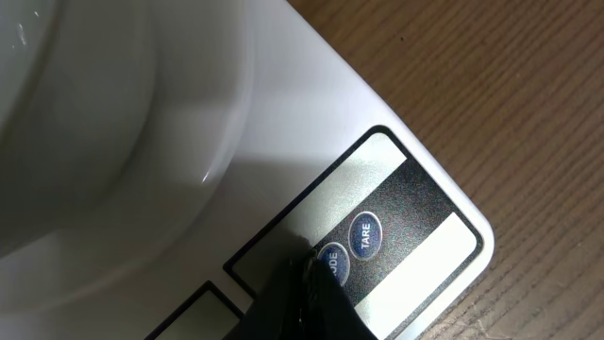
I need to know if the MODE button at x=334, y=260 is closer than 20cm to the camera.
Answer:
Yes.
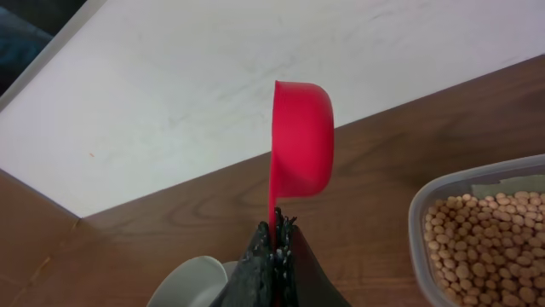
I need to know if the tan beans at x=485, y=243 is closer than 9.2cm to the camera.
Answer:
No.
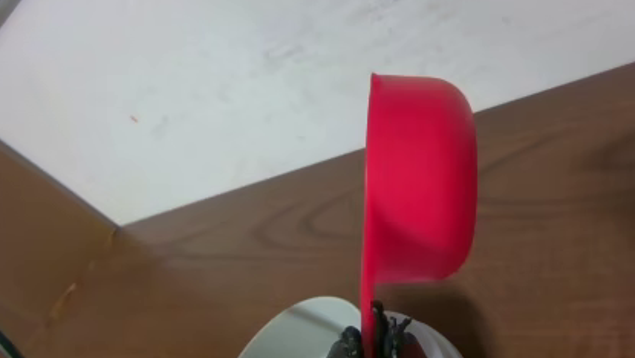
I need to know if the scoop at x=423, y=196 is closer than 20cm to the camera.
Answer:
Yes.
